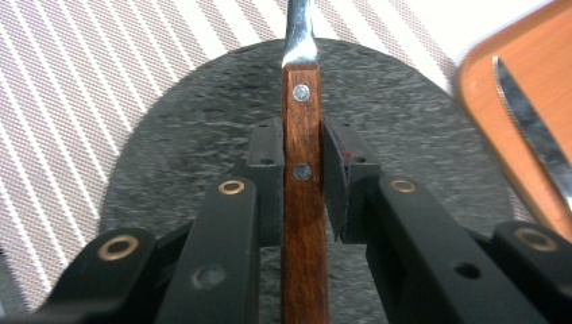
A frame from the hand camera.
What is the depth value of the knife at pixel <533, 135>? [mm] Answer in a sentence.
It's about 183 mm away.
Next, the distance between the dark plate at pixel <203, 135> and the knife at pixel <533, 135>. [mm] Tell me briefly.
Around 205 mm.
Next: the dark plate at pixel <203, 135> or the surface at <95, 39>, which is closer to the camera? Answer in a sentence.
The dark plate at pixel <203, 135> is nearer the lens.
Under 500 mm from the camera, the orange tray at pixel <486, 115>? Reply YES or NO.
YES.
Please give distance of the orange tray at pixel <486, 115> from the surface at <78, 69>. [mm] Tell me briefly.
roughly 271 mm
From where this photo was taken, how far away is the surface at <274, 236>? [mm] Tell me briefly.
Roughly 88 mm from the viewpoint.
